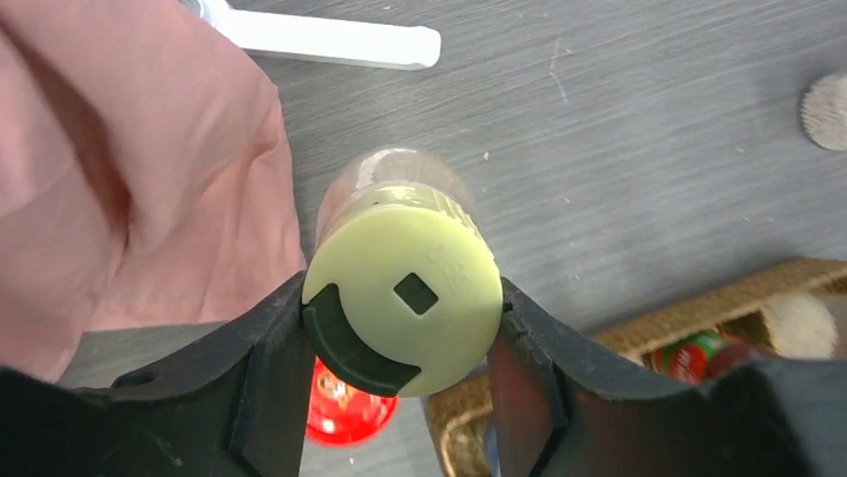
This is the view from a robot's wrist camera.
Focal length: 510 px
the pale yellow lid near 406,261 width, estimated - 5 centimeters
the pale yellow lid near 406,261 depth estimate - 12 centimeters
